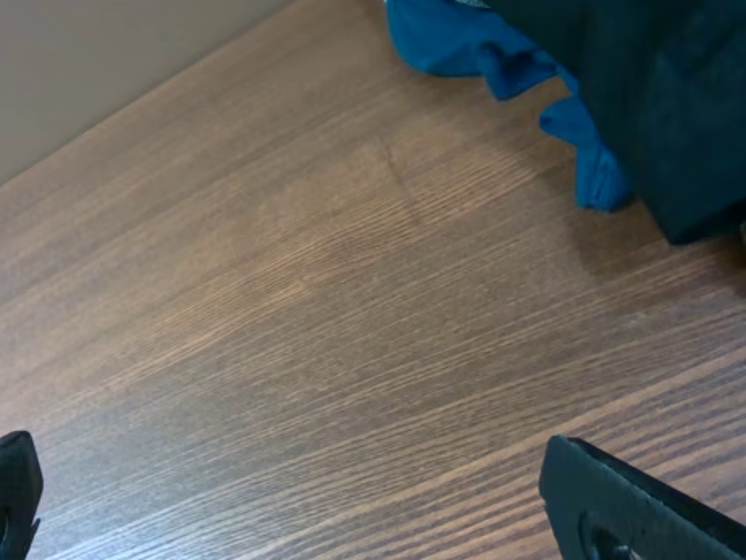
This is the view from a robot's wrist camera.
(1) Along the line the hand is pointing, how far ahead of the fingertips does the black garment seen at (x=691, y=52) lie?
A) 7.5 cm
B) 4.2 cm
C) 13.5 cm
Solution: C
(2) Does the fabric seen at (x=456, y=41) lie left or right of the jaws?
A) left
B) right
Solution: B
(3) How far above or below the gripper's pointing line does the fabric seen at (x=456, y=41) sit in the in-hand camera?
A) down: 6.5 cm
B) up: 6.5 cm
Solution: B
(4) the move, not forward, that aims the claw at the black garment?
A) left: 14.2 cm, down: 6.4 cm
B) left: 14.2 cm, up: 6.4 cm
C) right: 14.2 cm, down: 6.4 cm
D) right: 14.2 cm, up: 6.4 cm
Solution: D
(5) Going 17 cm along the direction the fingers point: short of the fabric seen at (x=456, y=41) still?
A) No
B) Yes
Solution: B
